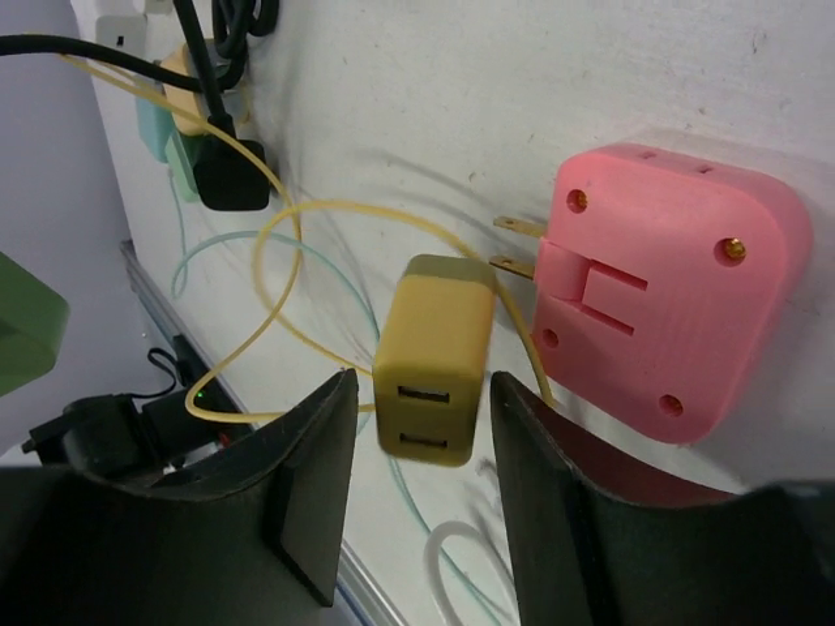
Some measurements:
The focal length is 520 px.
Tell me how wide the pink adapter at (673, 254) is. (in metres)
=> It measures about 0.055 metres.
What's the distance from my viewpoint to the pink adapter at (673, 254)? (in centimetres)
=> It's 10.9 centimetres away.
